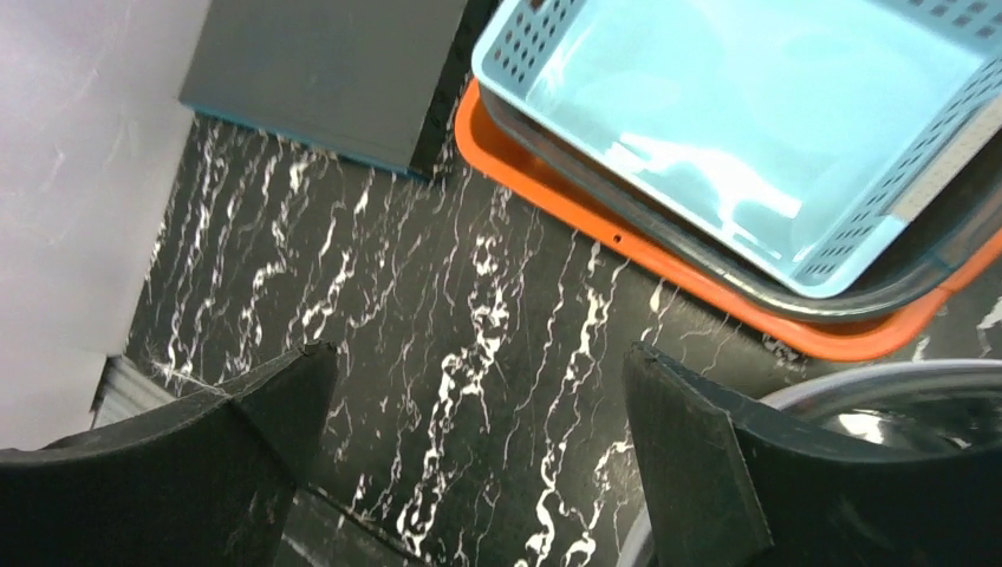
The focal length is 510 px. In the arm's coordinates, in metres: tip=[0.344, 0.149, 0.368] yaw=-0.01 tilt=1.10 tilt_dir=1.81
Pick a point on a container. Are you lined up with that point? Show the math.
Container: at (955, 227)
Where the gripper would land if lowered vertically: (659, 364)
Error right in the picture ≈ 0.184 m
Error up in the picture ≈ 0.071 m
Picture right, in the arm's axes = (cos(yaw), sin(yaw)) = (cos(-0.01), sin(-0.01)) = (1.000, -0.010)
Picture up, in the arm's axes = (-sin(yaw), cos(yaw)) = (0.010, 1.000)
Move = error right × picture right + error up × picture up = 0.184 × (1.000, -0.010) + 0.071 × (0.010, 1.000) = (0.185, 0.069) m
Goal = tip + move = (0.344, 0.149) + (0.185, 0.069) = (0.529, 0.218) m
Length of the move = √(0.185² + 0.069²) = 0.197 m
Lined up (within 0.02 m)? 0.197 ≥ 0.02, so no
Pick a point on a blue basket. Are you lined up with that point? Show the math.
Blue basket: at (791, 115)
Where the gripper would land if lowered vertically: (659, 364)
Error right in the picture ≈ 0.117 m
Error up in the picture ≈ 0.181 m
Picture right, in the arm's axes = (cos(yaw), sin(yaw)) = (cos(-0.01), sin(-0.01)) = (1.000, -0.010)
Picture up, in the arm's axes = (-sin(yaw), cos(yaw)) = (0.010, 1.000)
Move = error right × picture right + error up × picture up = 0.117 × (1.000, -0.010) + 0.181 × (0.010, 1.000) = (0.119, 0.180) m
Goal = tip + move = (0.344, 0.149) + (0.119, 0.180) = (0.463, 0.329) m
Length of the move = √(0.119² + 0.180²) = 0.216 m
Lined up (within 0.02 m)? 0.216 ≥ 0.02, so no
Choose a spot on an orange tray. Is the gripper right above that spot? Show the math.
Orange tray: at (857, 341)
Where the gripper would land if lowered vertically: (659, 364)
Error right in the picture ≈ 0.136 m
Error up in the picture ≈ 0.010 m
Picture right, in the arm's axes = (cos(yaw), sin(yaw)) = (cos(-0.01), sin(-0.01)) = (1.000, -0.010)
Picture up, in the arm's axes = (-sin(yaw), cos(yaw)) = (0.010, 1.000)
Move = error right × picture right + error up × picture up = 0.136 × (1.000, -0.010) + 0.010 × (0.010, 1.000) = (0.136, 0.009) m
Goal = tip + move = (0.344, 0.149) + (0.136, 0.009) = (0.480, 0.158) m
Length of the move = √(0.136² + 0.009²) = 0.136 m
Lined up (within 0.02 m)? 0.136 ≥ 0.02, so no
